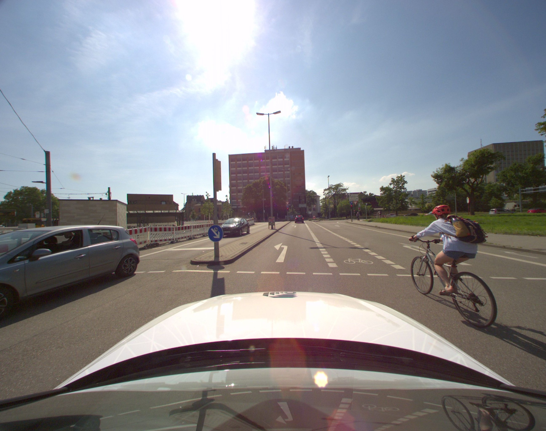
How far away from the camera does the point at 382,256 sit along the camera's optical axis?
24.1ft

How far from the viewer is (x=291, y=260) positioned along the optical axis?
22.5 feet

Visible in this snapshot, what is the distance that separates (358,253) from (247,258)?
4.20 m

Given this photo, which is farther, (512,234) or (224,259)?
(512,234)

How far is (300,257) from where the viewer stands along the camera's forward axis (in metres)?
7.32

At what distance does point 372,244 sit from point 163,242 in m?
13.5

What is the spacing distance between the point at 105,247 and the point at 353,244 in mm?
9725

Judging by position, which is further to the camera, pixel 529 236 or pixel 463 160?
pixel 463 160

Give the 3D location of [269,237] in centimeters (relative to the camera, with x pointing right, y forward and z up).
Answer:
(-53, 1411, -160)

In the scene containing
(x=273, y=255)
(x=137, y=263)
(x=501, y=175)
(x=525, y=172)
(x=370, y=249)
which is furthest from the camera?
(x=501, y=175)

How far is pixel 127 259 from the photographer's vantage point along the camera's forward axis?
5482mm

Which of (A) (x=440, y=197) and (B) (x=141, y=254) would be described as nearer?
(B) (x=141, y=254)

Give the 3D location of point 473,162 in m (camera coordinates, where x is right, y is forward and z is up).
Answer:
(31.86, 33.19, 8.30)

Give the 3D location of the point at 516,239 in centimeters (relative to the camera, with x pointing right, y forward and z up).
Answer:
(1178, 1002, -123)

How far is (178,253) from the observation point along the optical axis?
9066mm

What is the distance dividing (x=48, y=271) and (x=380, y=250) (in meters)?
9.86

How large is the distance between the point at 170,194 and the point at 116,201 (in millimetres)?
38197

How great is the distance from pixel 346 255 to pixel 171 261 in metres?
6.41

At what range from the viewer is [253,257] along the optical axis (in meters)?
7.52

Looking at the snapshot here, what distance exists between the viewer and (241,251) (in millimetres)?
8080

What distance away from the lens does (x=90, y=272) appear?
4553 millimetres

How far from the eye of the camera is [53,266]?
387cm

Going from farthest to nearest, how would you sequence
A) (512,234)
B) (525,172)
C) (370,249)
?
(525,172)
(512,234)
(370,249)
